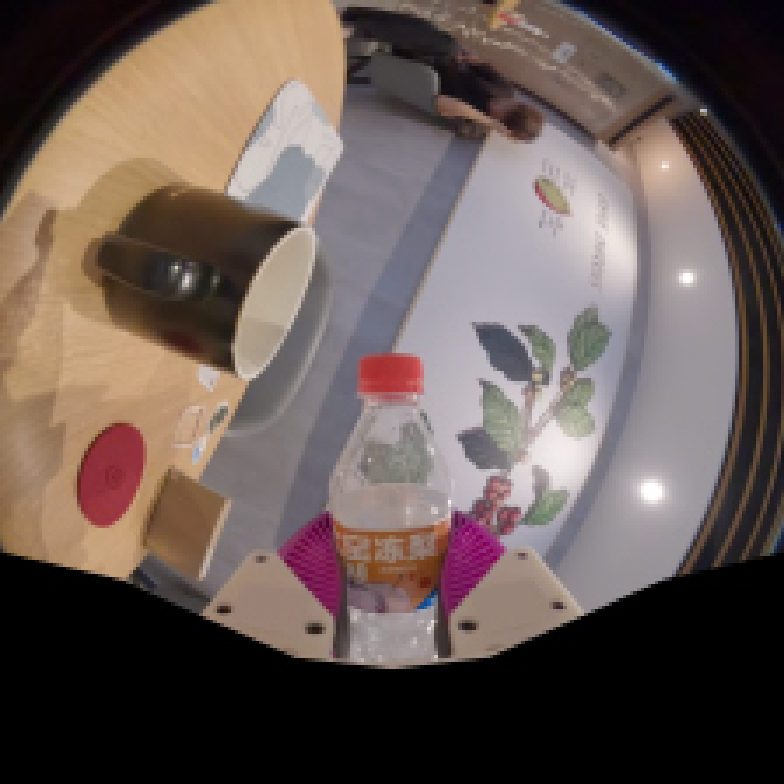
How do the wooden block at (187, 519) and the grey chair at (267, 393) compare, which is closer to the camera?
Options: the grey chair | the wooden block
the wooden block
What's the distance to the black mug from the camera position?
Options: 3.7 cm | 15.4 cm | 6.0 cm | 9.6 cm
9.6 cm
